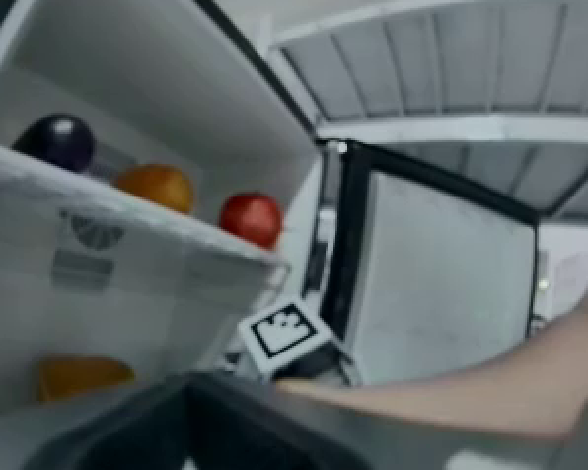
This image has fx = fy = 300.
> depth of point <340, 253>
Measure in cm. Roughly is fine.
~38 cm.
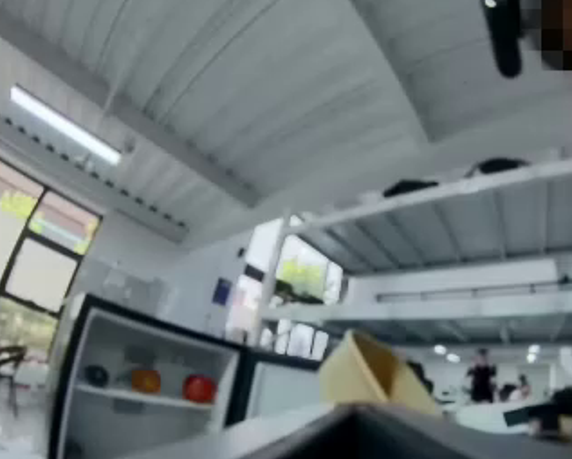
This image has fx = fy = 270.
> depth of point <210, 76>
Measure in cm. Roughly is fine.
~189 cm.
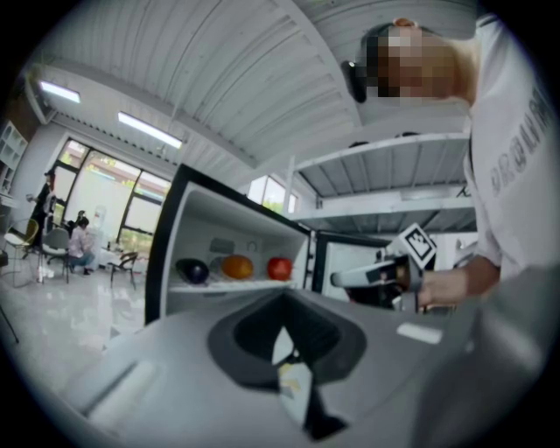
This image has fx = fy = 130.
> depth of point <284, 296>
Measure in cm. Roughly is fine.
~10 cm.
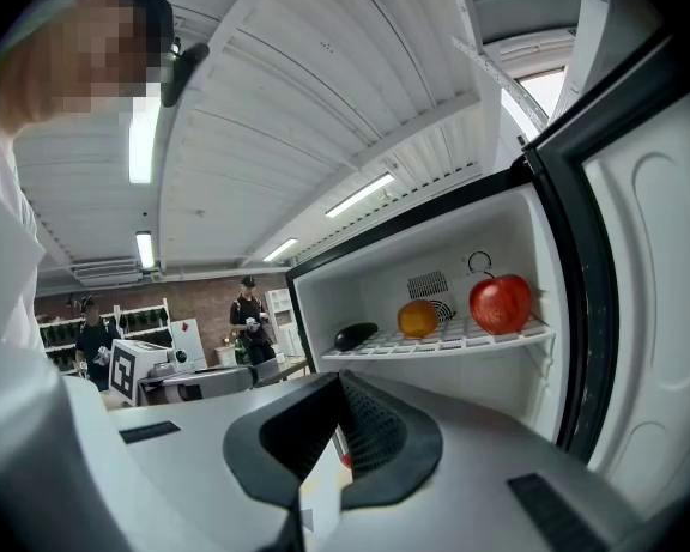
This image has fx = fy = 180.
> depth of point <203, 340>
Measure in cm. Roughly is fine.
~320 cm.
